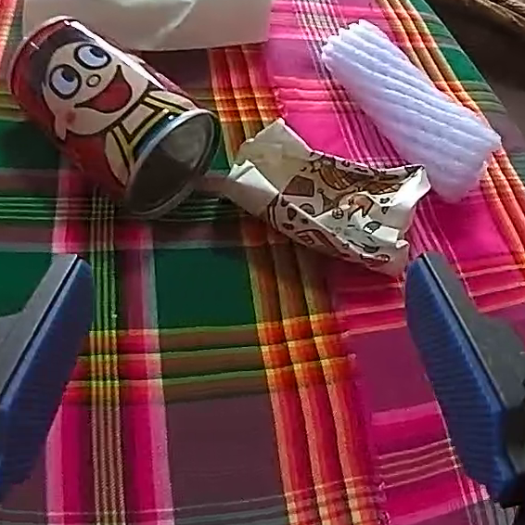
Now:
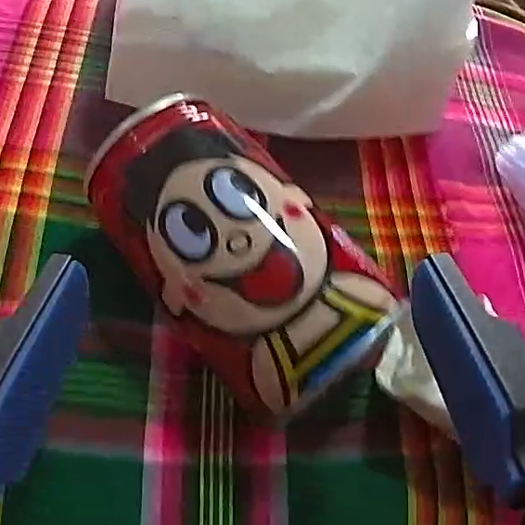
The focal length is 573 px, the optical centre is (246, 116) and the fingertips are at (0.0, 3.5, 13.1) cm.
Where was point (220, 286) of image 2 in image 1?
[84, 107]
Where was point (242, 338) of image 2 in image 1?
[98, 135]
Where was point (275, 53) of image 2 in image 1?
out of view
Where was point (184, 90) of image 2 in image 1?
[64, 15]
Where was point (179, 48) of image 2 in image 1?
out of view
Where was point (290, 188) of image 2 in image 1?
[132, 58]
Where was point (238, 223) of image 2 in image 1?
[93, 70]
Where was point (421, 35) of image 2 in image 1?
out of view
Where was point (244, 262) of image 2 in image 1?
[97, 89]
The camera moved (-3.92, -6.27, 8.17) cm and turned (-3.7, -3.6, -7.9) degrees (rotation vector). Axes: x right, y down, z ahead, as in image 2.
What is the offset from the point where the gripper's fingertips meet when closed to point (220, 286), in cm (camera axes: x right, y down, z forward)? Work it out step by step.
Match in image 1: (84, 107)
Lens distortion: small
With the camera's turn undone = (84, 107) rotated by (3.7, 3.6, 7.9) degrees = (127, 51)
Shift in y = 51 - 286 = -235 px
Pixels from centre = 51 - 116 = -65 px
Depth = (focal length · move down - pixels from centre · move ahead) / shift = (573 · (-6.27) - (-65) · 8.17) / (-235) = (-3592.71 - (-531.05)) / (-235) = -3061.66 / (-235) = 13.0 cm
Right of the camera = (x - centre x) · depth / focal length = (220 - 246) · 13.0 / 573 = -0.6 cm
Down from the camera = (y - centre y) · depth / focal length = (286 - 116) · 13.0 / 573 = 3.9 cm
From the fingertips = (right, down, depth) - fingertips = (-0.6, 3.9, 13.0) - (0.0, 3.5, 13.1) = (-0.6, 0.4, -0.1) cm
Would the fingertips close on that exact spot? yes
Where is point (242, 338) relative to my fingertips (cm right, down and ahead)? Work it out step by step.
Match in image 1: (98, 135)
Lens distortion: large, but it mostly cancels out here
With the camera's turn undone = (98, 135) rotated by (3.7, 3.6, 7.9) degrees = (137, 80)
Shift in y = 80 - 338 = -258 px
Pixels from centre = 80 - 116 = -36 px
Depth = (focal length · move down - pixels from centre · move ahead) / shift = (573 · (-6.27) - (-36) · 8.17) / (-258) = (-3592.71 - (-294.12)) / (-258) = -3298.59 / (-258) = 12.8 cm
Right of the camera ≈ -0.1 cm
Down from the camera ≈ 5.3 cm
From the fingertips = (right, down, depth) - fingertips = (-0.1, 5.3, 12.8) - (0.0, 3.5, 13.1) = (-0.1, 1.8, -0.3) cm
Would the fingertips close on that exact spot? maybe
